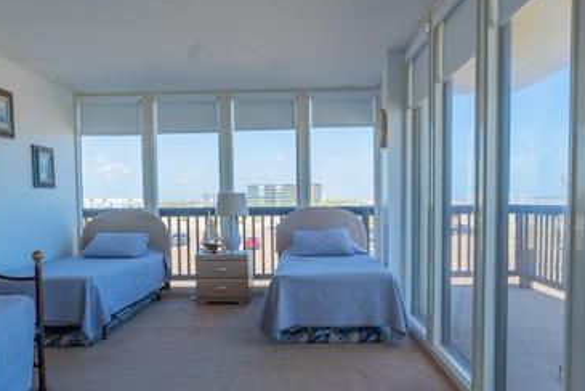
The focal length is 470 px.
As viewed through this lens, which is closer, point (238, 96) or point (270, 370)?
point (270, 370)

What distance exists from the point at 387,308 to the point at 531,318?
1.47 m

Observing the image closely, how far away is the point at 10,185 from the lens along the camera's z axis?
431 centimetres

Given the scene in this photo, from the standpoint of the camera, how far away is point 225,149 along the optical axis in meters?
5.62

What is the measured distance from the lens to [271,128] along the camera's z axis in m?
5.65

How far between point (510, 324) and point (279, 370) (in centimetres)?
144

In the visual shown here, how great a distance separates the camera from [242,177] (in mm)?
5677

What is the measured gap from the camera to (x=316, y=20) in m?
3.51

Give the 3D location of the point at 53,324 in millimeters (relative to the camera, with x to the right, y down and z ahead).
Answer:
(-1825, 991, 3571)

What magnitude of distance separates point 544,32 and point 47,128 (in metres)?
4.70

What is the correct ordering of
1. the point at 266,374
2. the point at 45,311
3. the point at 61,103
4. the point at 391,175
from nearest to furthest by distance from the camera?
1. the point at 266,374
2. the point at 45,311
3. the point at 391,175
4. the point at 61,103

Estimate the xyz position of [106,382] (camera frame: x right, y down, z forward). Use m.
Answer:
(-1.14, 1.15, 2.84)

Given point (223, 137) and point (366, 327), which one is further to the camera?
point (223, 137)

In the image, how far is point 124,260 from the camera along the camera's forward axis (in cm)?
462

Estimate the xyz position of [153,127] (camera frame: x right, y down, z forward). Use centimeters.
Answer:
(-165, -79, 567)

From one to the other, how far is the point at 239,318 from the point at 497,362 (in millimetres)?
2542

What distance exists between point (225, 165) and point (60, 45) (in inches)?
85.9

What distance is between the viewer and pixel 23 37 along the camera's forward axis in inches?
149

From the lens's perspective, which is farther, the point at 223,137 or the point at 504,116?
the point at 223,137

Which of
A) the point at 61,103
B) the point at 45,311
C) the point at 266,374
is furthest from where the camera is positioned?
the point at 61,103

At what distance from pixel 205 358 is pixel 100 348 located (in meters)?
0.87

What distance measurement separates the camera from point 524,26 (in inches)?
86.4

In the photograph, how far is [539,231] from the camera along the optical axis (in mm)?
2068
